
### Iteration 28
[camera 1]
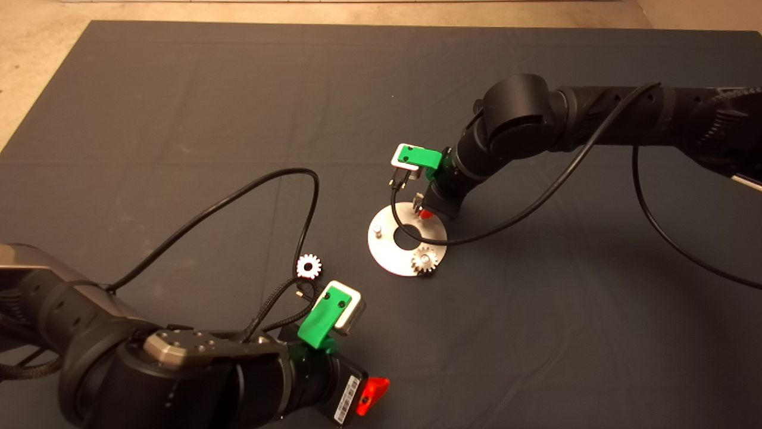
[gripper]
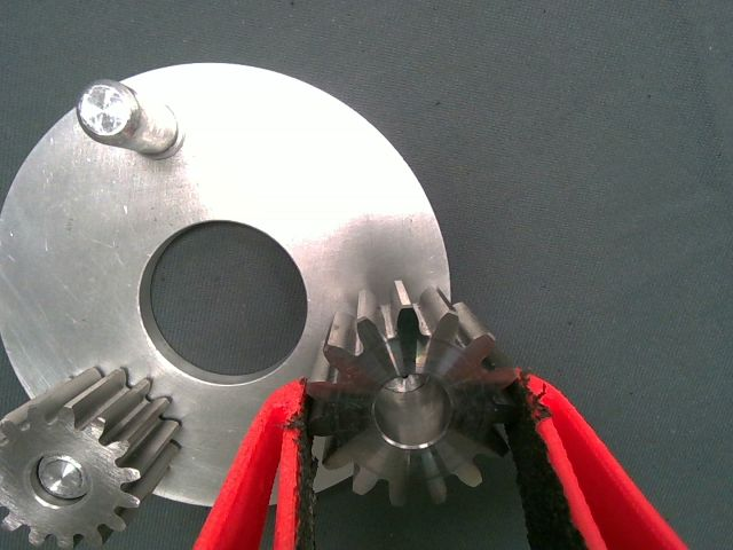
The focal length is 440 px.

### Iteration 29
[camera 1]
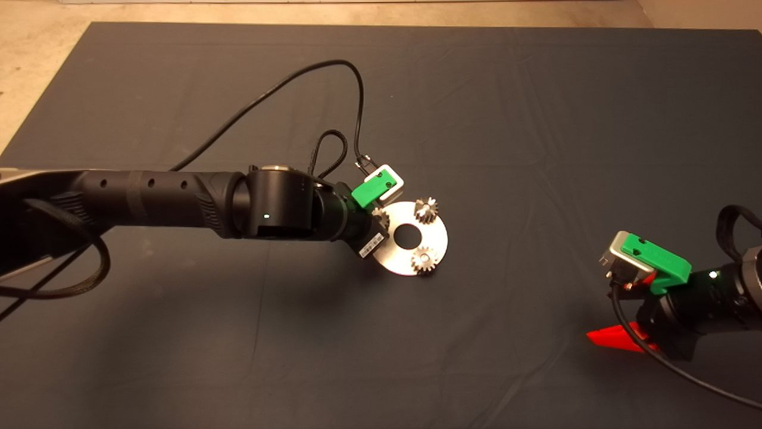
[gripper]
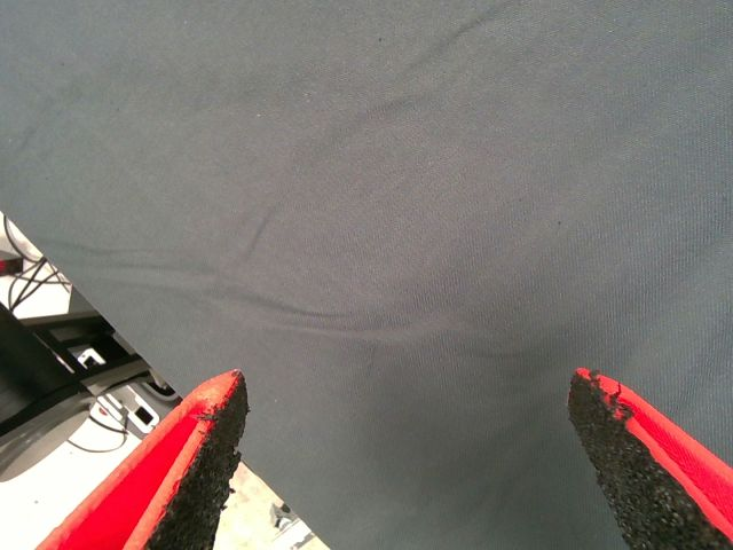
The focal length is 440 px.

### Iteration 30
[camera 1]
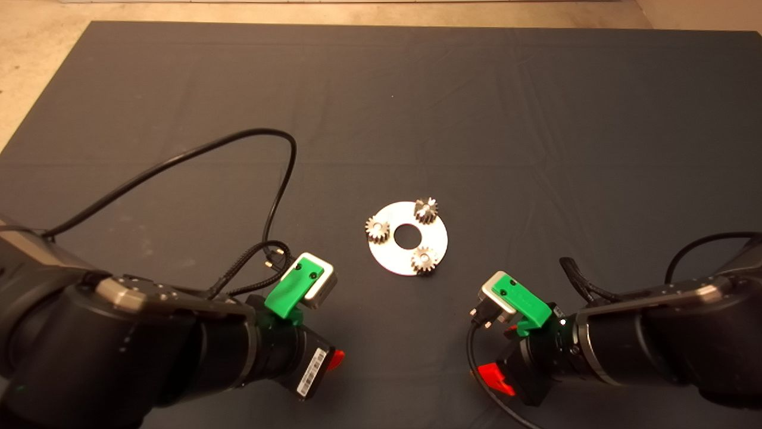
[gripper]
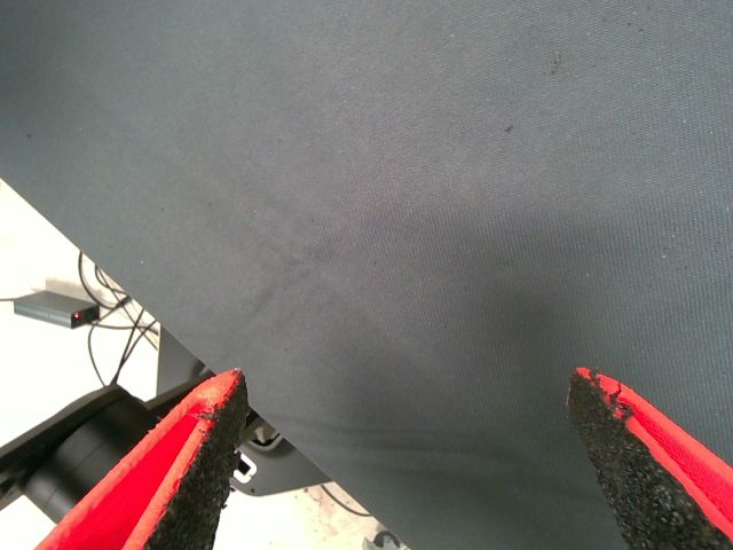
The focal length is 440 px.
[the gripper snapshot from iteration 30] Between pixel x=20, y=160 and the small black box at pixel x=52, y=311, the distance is 1646 mm.
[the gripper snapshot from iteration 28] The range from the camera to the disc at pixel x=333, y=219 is 132 mm.
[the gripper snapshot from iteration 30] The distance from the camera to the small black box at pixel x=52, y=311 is 1532 mm.
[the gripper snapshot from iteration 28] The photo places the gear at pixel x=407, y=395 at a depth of 89 mm.
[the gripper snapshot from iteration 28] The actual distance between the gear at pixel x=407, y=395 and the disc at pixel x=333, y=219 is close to 63 mm.
